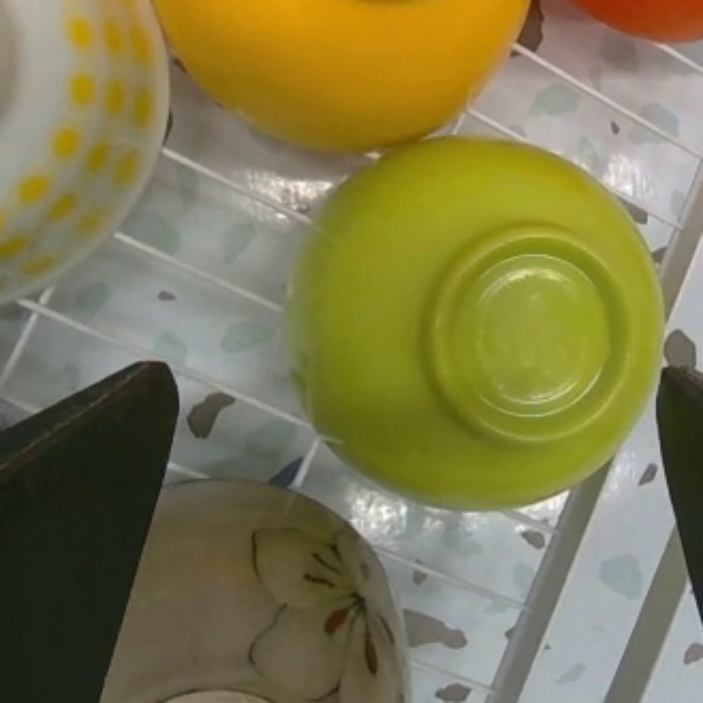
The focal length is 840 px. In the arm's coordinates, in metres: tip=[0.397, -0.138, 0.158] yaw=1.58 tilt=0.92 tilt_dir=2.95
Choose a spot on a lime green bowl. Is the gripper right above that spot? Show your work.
Lime green bowl: at (477, 317)
Where the gripper would land: (365, 356)
Error right in the image ~ 0.023 m
Error up in the image ~ 0.010 m
Image right, in the arm's axes = (cos(yaw), sin(yaw)) = (cos(1.58), sin(1.58)) = (-0.009, 1.000)
Image up, in the arm's axes = (-sin(yaw), cos(yaw)) = (-1.000, -0.009)
Move = error right * image right + error up * image up = 0.023 * (-0.009, 1.000) + 0.010 * (-1.000, -0.009) = (-0.010, 0.023) m
Target = tip + move = (0.397, -0.138) + (-0.010, 0.023) = (0.387, -0.115) m
Length of the move = sqrt((-0.010)**2 + 0.023**2) = 0.025 m
Lined up (within 0.02 m)? 0.025 >= 0.02, so no
